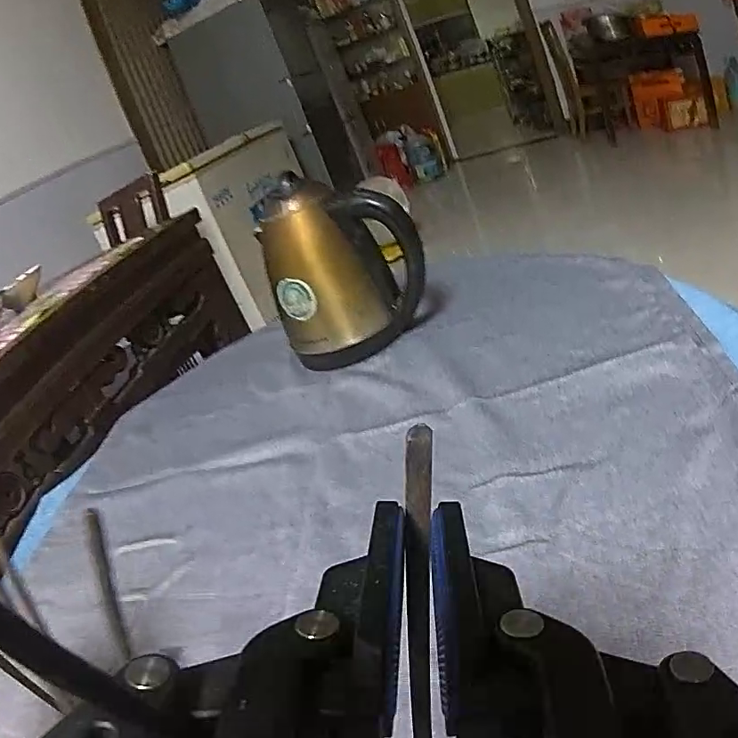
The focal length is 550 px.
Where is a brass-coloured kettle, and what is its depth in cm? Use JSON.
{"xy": [339, 298], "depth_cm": 62.2}
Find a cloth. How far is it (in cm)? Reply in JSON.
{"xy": [660, 511], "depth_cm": 33.3}
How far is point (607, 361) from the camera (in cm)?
48.2
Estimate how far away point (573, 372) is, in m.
0.491
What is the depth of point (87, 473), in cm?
64.6
